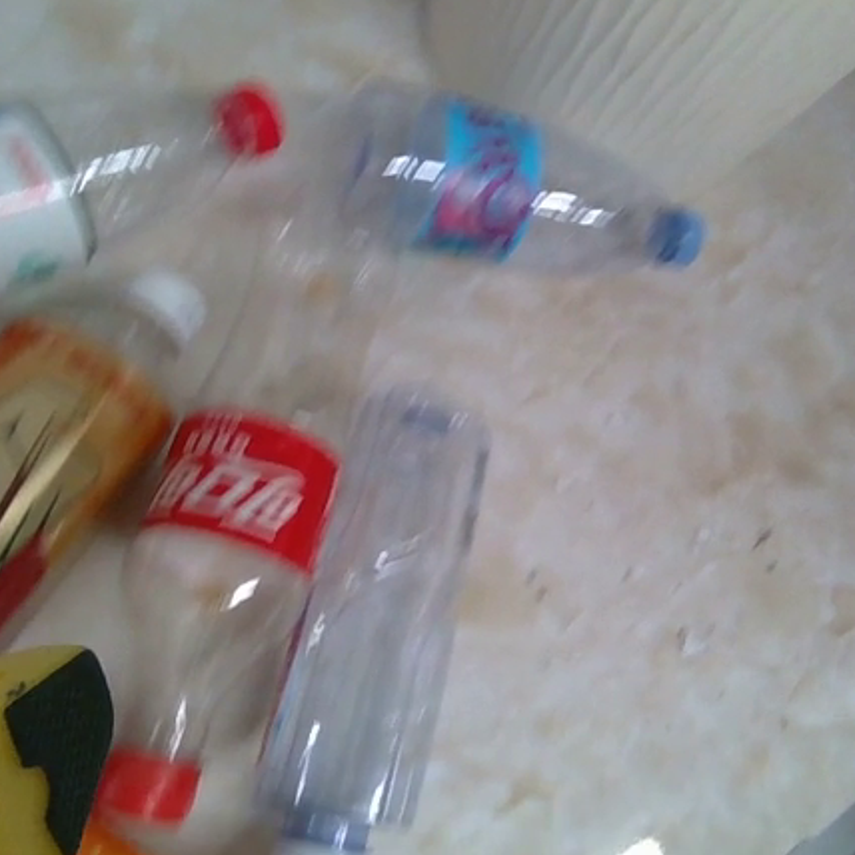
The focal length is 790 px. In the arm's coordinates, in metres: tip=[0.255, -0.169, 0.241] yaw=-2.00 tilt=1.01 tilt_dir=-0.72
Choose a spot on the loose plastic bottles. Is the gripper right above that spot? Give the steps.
Loose plastic bottles: at (378, 598)
Spot straight below the gripper: (225, 776)
Offset right in the image ≈ 0.039 m
Offset up in the image ≈ 0.059 m
Image right, in the arm's axes = (cos(yaw), sin(yaw)) = (cos(-2.00), sin(-2.00)) = (-0.416, -0.909)
Image up, in the arm's axes = (-sin(yaw), cos(yaw)) = (0.909, -0.416)
Move = offset right · image right + offset up · image up = 0.039 · (-0.416, -0.909) + 0.059 · (0.909, -0.416) = (0.037, -0.060) m
Goal = tip + move = (0.255, -0.169) + (0.037, -0.060) = (0.292, -0.229) m
Distance to move = √(0.037² + (-0.060)²) = 0.070 m
Lined up (within 0.02 m)? 0.070 ≥ 0.02, so no
